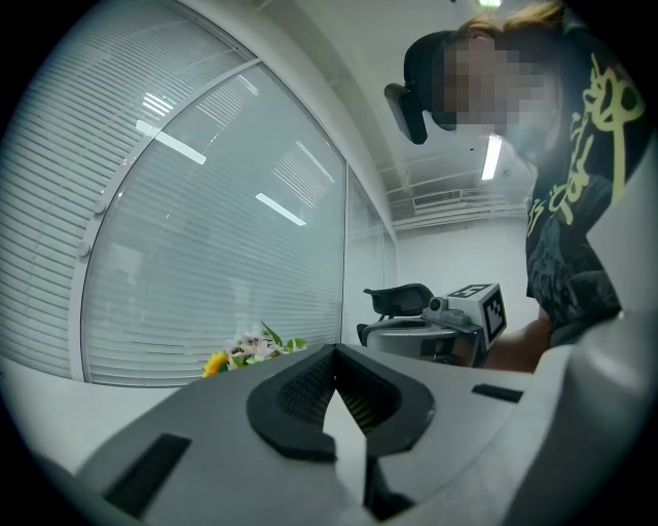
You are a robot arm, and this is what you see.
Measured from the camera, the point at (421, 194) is 9 feet away.
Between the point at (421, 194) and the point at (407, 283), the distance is 6 feet.
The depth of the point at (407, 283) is 9 feet.
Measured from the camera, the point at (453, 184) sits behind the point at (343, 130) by 3 feet.
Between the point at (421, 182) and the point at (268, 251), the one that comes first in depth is the point at (268, 251).
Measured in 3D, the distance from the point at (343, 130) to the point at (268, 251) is 5 feet.
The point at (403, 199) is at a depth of 10 feet.
